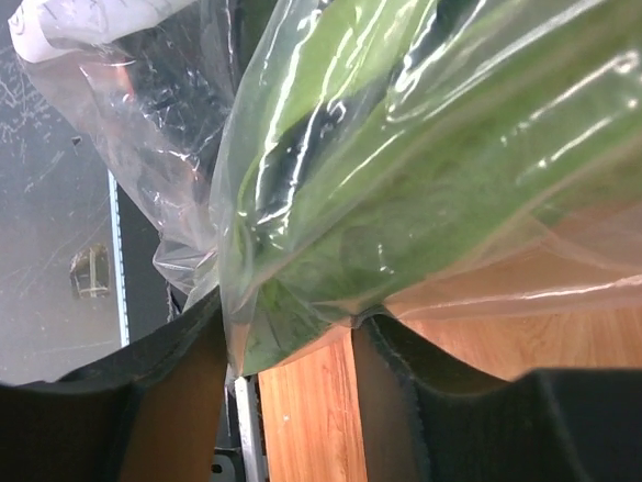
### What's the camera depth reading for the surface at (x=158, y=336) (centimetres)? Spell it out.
Ten centimetres

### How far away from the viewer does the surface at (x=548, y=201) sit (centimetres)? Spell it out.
Nine centimetres

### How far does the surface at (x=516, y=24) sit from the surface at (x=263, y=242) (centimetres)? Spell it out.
Seven centimetres

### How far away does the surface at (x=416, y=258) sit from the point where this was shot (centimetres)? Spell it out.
Eleven centimetres

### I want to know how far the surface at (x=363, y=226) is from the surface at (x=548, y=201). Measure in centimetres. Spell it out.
Four centimetres

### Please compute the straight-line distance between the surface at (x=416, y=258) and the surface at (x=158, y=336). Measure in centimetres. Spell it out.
Six centimetres

